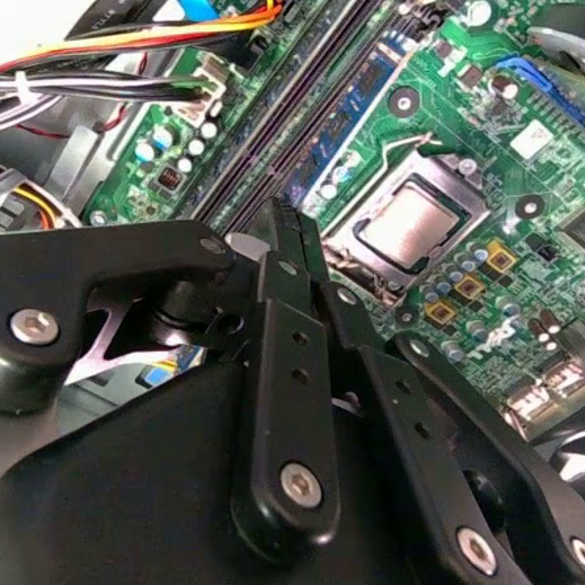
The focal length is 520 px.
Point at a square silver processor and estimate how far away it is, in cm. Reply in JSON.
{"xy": [399, 223], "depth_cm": 22.4}
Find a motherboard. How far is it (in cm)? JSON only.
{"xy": [458, 112], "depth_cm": 20.3}
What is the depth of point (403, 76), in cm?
19.7
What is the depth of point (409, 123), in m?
0.21
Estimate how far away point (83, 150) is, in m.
0.22
